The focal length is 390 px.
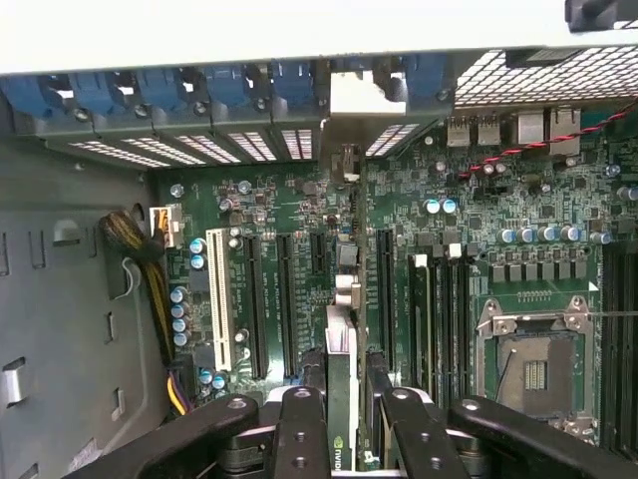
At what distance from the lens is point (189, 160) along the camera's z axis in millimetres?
208

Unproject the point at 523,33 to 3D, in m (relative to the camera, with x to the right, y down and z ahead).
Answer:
(0.048, -0.049, 0.091)

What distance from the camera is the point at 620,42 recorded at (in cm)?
9.3

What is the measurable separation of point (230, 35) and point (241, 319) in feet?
0.61

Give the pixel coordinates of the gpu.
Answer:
(342, 399)

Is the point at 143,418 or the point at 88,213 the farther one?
the point at 143,418

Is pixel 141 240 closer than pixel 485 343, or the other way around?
pixel 141 240

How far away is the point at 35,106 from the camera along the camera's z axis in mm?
122

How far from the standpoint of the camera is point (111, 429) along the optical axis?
0.19m

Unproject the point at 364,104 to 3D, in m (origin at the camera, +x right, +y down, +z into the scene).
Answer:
(0.015, -0.045, 0.127)

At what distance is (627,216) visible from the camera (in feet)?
0.80

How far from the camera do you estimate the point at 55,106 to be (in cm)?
12.5

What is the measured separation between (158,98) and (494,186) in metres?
0.20

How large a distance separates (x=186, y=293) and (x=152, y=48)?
178mm

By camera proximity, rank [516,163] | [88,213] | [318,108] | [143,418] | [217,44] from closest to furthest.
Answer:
[217,44], [318,108], [88,213], [143,418], [516,163]

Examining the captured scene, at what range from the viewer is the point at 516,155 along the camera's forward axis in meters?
0.24

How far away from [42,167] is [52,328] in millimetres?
62

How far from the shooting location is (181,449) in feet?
0.27
